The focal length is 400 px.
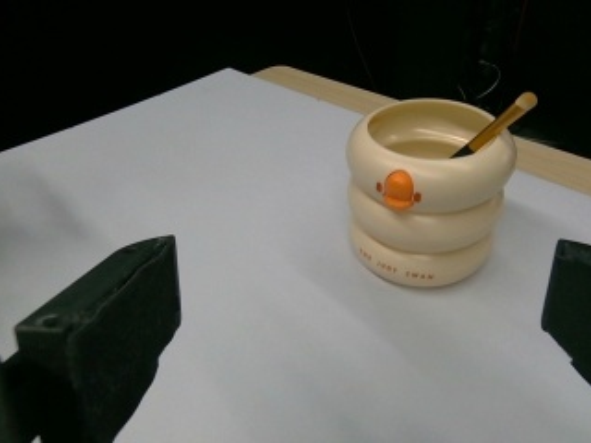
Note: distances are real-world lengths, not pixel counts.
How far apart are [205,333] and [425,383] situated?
14.0 centimetres

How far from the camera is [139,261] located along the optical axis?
0.077 meters

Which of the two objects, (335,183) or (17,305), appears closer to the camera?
(17,305)

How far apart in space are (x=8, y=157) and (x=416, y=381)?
0.513 m

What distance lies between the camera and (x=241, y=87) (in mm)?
582

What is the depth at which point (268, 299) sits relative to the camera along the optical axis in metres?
0.281

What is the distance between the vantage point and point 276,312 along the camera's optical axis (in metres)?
0.271

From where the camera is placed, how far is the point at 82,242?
0.354m

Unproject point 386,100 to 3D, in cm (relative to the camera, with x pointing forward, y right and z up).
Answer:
(55.2, 12.8, 16.9)

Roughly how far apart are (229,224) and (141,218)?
0.280 ft

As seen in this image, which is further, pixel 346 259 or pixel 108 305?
pixel 346 259

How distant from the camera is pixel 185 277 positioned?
1.008ft

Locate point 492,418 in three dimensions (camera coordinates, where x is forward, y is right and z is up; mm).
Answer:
(201, 102, -102)

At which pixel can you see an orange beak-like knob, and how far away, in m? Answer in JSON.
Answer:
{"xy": [396, 191], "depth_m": 0.217}

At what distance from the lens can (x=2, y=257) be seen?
352 mm

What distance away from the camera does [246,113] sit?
1.683 ft

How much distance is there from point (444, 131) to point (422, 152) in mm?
22

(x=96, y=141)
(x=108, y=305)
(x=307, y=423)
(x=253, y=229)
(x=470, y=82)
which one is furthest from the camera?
(x=470, y=82)
